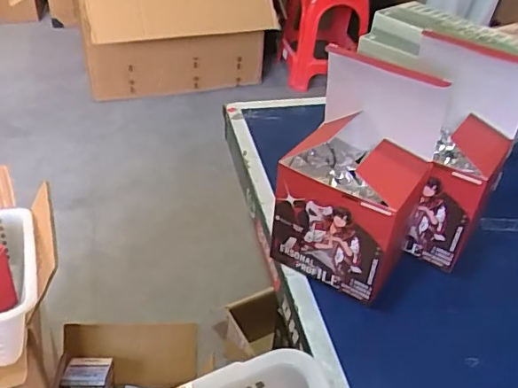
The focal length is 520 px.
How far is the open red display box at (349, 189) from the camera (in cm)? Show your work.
Opposite edges: (391, 63), (313, 277)
True span ≈ 19.5 cm
Span in the image = √((391 − 313)² + (277 − 63)²) = 228 px
Depth = focal length × true span ÷ span in the image = 520 × 19.5 ÷ 228 = 44.5 cm
